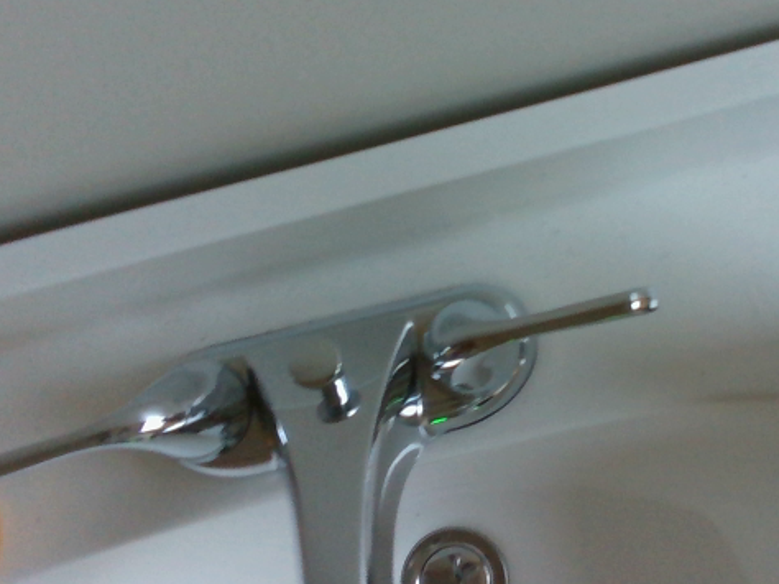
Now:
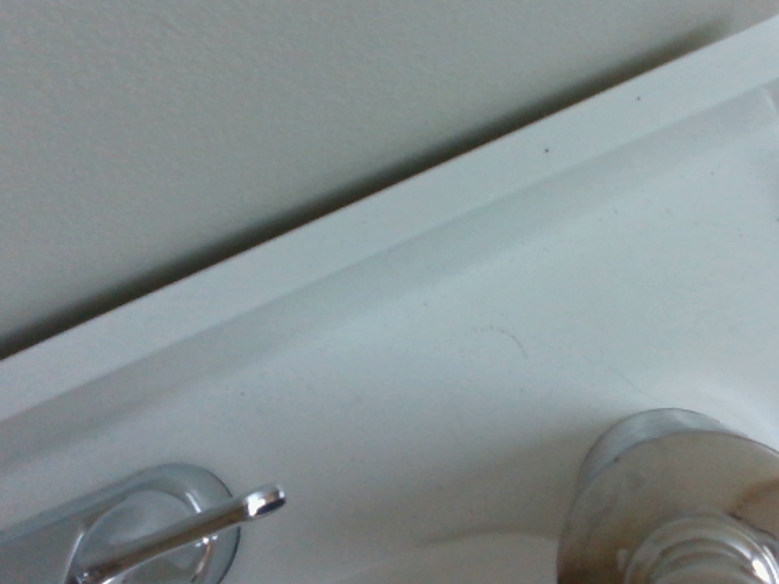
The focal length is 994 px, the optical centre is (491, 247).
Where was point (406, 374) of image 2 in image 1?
[714, 239]
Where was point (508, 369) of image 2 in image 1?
out of view
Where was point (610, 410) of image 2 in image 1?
out of view
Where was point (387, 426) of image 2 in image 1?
[688, 285]
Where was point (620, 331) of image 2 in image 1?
out of view
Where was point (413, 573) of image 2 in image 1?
[694, 423]
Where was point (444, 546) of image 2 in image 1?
[727, 405]
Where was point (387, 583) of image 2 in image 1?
[668, 428]
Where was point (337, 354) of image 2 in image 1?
[651, 210]
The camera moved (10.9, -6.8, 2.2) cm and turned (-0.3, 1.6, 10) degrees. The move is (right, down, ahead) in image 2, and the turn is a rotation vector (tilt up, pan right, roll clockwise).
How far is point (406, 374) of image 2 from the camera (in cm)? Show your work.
Match in image 1: (714, 239)
Lens distortion: small
Corrected for the turn = (714, 239) rotated by (0.3, -1.6, -10) degrees = (680, 198)
Shift in x = 680 - 406 = 274 px
Pixels from centre = 680 - 491 = 189 px
Depth = (focal length × move right - pixels from centre × move ahead) / shift = (994 × 10.9 - 189 × 2.2) / 274 = (10834.6 - 415.8) / 274 = 10418.8 / 274 = 38.0 cm
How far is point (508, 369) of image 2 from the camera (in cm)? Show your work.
Match in image 1: out of view, so can't triangulate
Estimated depth ≈ 37.9 cm
